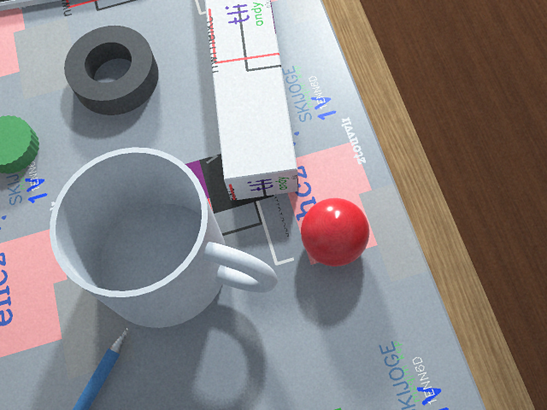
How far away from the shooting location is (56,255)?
31.4 centimetres

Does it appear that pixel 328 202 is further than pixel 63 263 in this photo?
Yes

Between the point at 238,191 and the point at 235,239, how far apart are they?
3.0cm

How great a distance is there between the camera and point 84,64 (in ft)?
1.394

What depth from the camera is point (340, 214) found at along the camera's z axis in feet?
1.155

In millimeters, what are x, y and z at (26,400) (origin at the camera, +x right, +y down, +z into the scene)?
(-141, 112, 364)

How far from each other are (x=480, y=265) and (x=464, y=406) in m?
0.950

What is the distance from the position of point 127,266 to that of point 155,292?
0.275ft

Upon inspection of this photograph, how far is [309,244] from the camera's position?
35.8 centimetres

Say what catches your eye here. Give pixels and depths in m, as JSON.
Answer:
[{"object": "ball", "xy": [335, 231], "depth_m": 0.349}]

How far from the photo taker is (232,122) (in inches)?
15.16

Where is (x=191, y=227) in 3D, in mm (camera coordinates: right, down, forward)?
(-50, 14, 393)

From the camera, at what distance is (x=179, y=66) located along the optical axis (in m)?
0.442

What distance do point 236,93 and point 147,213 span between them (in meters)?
0.093

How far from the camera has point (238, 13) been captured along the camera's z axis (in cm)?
41.5

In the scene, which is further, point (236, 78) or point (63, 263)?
point (236, 78)

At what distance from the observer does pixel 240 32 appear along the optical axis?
0.409 meters

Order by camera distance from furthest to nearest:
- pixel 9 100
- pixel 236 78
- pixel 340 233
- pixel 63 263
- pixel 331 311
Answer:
pixel 9 100 → pixel 236 78 → pixel 331 311 → pixel 340 233 → pixel 63 263
